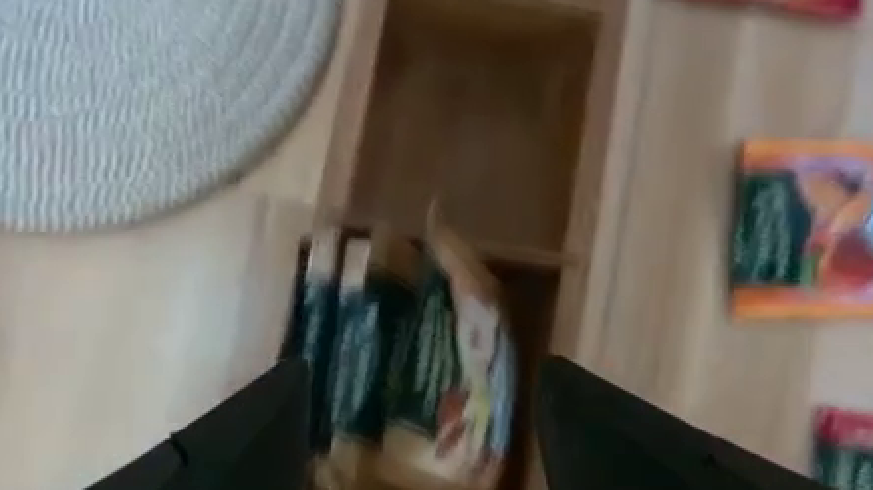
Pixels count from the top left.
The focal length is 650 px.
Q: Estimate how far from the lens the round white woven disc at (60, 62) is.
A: 8.8 in
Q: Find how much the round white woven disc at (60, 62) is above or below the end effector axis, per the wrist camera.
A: up by 2.0 in
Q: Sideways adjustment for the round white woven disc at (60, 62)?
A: left by 4.6 in
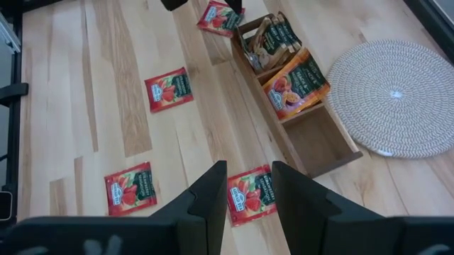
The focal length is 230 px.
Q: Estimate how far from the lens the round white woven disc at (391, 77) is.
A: 13.8 in
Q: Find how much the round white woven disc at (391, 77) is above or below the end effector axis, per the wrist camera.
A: up by 0.3 in
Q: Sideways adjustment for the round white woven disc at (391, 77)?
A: right by 9.5 in
